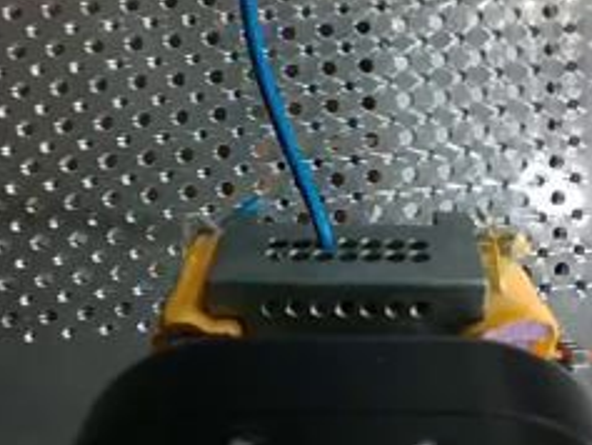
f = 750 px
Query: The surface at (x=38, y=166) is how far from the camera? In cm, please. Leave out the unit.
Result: 40.7
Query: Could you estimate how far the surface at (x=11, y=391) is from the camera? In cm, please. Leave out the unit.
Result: 42.0
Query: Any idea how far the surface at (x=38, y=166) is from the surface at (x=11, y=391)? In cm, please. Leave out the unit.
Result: 12.3
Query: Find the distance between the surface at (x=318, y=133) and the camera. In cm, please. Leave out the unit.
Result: 40.1
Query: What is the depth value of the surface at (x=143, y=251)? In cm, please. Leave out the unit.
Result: 41.0
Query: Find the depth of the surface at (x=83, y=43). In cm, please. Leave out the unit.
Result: 39.8
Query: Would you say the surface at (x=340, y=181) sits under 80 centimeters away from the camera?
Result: Yes.
